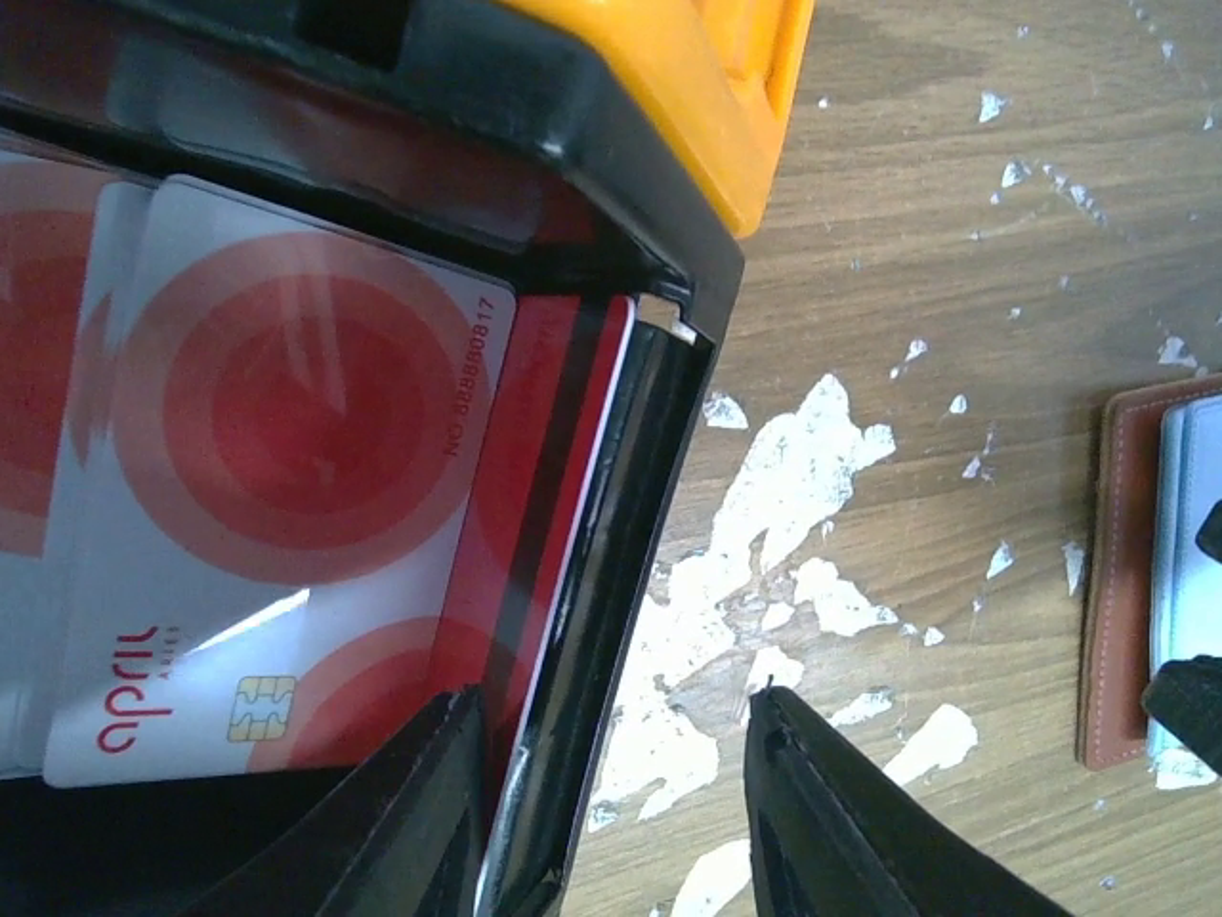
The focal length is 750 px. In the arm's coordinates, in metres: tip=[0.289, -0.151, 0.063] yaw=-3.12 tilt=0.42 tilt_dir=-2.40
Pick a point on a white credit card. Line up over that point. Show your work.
White credit card: pixel (287, 449)
Going straight down, the gripper lands at: (580, 683)
Offset right in the picture ≈ -0.037 m
Offset up in the picture ≈ 0.035 m
Picture right, in the arm's axes = (cos(yaw), sin(yaw)) = (cos(-3.12), sin(-3.12)) = (-1.000, -0.022)
Picture up, in the arm's axes = (-sin(yaw), cos(yaw)) = (0.022, -1.000)
Move = offset right × picture right + offset up × picture up = -0.037 × (-1.000, -0.022) + 0.035 × (0.022, -1.000) = (0.038, -0.034) m
Goal = tip + move = (0.289, -0.151) + (0.038, -0.034) = (0.327, -0.185) m
Distance to move = √(0.038² + (-0.034)²) = 0.051 m
Lined up before the move (within 0.02 m)? 0.051 ≥ 0.02, so no
